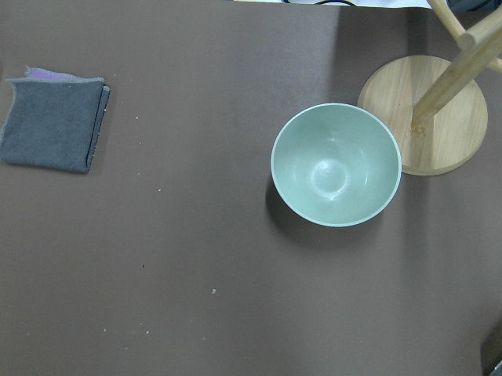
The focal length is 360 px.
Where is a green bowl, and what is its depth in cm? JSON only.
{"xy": [335, 162], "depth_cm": 42.8}
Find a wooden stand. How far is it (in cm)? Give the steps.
Position in the image: (427, 99)
Opposite edges: (378, 70), (483, 97)
Size in pixels = sqrt((483 - 378)^2 + (97 - 70)^2) = 108 px
True size: about 12.7 cm
Distance = focal length * true size / size in pixels = 360 * 12.7 / 108 = 42.3 cm
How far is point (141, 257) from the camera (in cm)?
43.3
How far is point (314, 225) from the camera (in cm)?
42.6
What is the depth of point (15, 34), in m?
0.51
